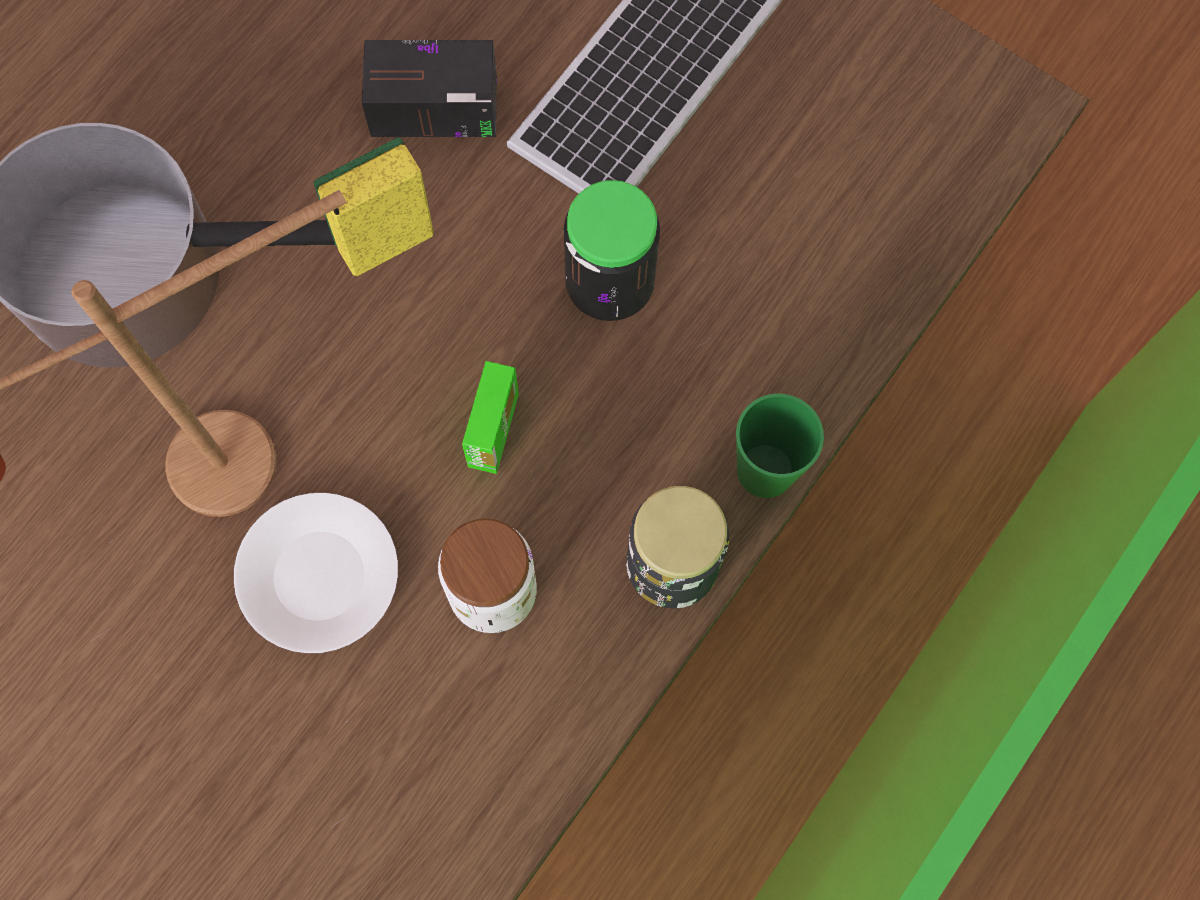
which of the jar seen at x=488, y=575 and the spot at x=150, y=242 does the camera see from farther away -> the spot at x=150, y=242
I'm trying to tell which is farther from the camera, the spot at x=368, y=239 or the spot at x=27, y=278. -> the spot at x=27, y=278
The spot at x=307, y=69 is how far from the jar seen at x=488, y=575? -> 0.6 m
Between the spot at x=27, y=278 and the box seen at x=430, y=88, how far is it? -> 0.4 m
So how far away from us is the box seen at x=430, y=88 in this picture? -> 1.5 m
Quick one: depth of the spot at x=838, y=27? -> 1.6 m
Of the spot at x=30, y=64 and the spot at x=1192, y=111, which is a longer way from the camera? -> the spot at x=1192, y=111
